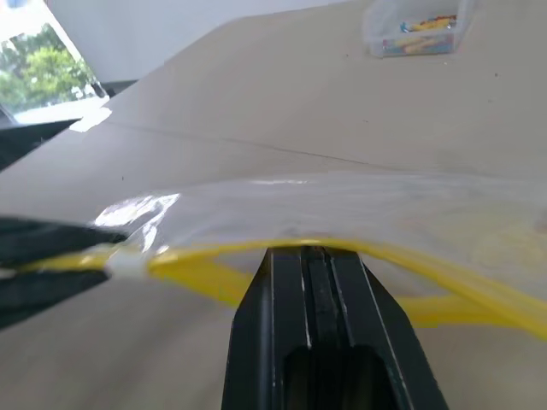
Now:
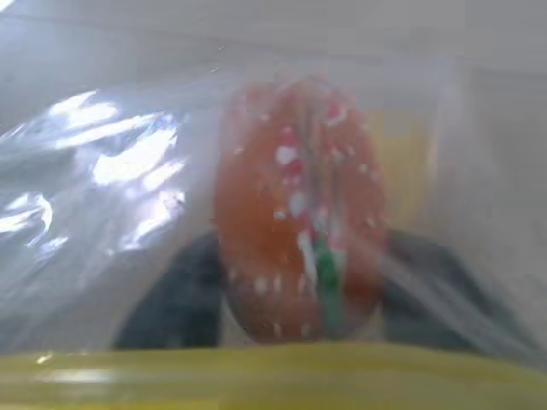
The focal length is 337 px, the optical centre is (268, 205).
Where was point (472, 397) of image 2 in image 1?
out of view
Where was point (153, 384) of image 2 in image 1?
out of view
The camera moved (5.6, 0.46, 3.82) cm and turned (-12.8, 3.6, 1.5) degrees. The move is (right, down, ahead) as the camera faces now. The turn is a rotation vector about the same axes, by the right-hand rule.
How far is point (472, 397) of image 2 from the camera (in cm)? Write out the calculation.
Same point in image 1: out of view, so can't triangulate
Depth by eye ≈ 5.2 cm
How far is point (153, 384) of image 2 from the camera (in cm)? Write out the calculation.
Same point in image 1: out of view, so can't triangulate
Depth by eye ≈ 5.5 cm
